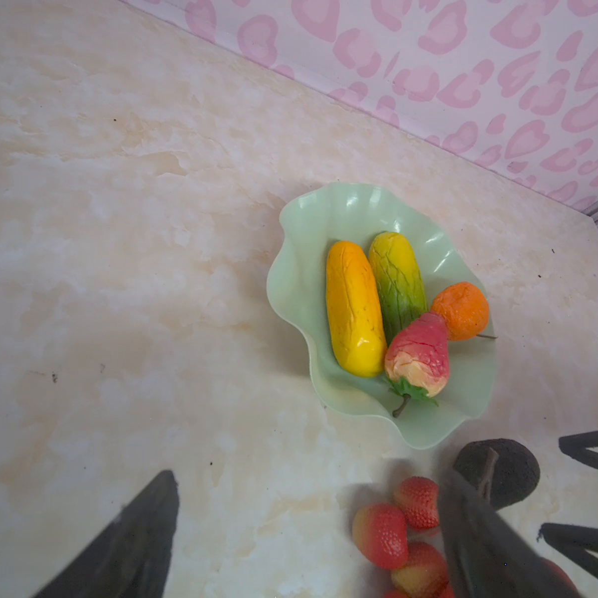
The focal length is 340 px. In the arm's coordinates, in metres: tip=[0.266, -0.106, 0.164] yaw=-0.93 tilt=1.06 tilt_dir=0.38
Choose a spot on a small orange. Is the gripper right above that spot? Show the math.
Small orange: at (460, 310)
Going straight down, the gripper lands at: (202, 505)
Offset right in the image ≈ 0.190 m
Offset up in the image ≈ 0.139 m
Image right, in the arm's axes = (cos(yaw), sin(yaw)) = (cos(-0.93), sin(-0.93)) = (0.598, -0.802)
Image up, in the arm's axes = (-sin(yaw), cos(yaw)) = (0.802, 0.598)
Move = offset right * image right + offset up * image up = 0.190 * (0.598, -0.802) + 0.139 * (0.802, 0.598) = (0.225, -0.069) m
New position = tip + move = (0.266, -0.106) + (0.225, -0.069) = (0.491, -0.175) m
Length of the move = sqrt(0.225^2 + (-0.069)^2) = 0.235 m
Lined up (within 0.02 m)? 0.235 >= 0.02, so no
